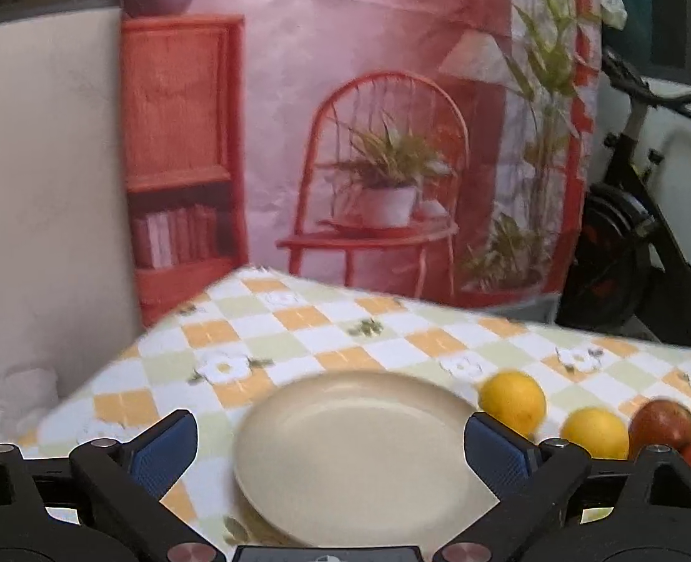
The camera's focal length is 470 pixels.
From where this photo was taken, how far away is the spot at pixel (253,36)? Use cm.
About 73.9 cm.
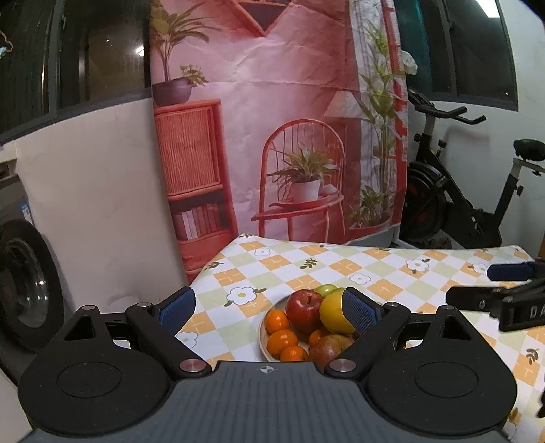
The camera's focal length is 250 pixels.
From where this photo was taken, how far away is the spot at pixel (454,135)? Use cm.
About 121.6 cm.
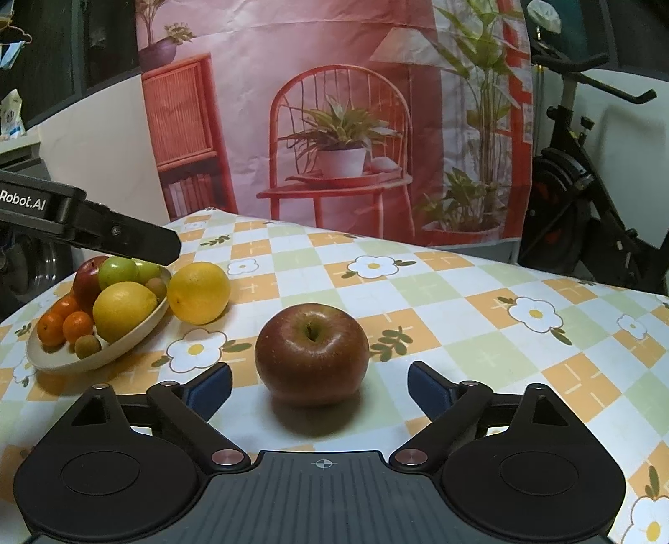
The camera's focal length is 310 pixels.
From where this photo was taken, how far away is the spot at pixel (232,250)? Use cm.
About 42.3 cm.
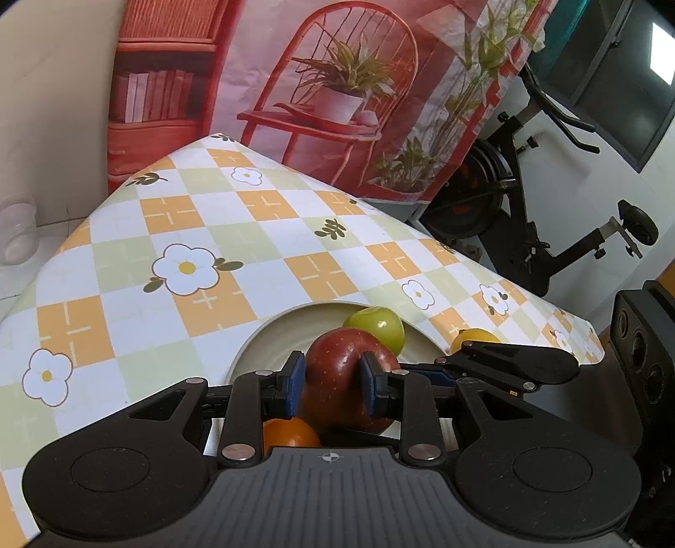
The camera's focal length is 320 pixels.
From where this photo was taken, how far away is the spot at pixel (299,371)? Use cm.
About 12.7 cm.
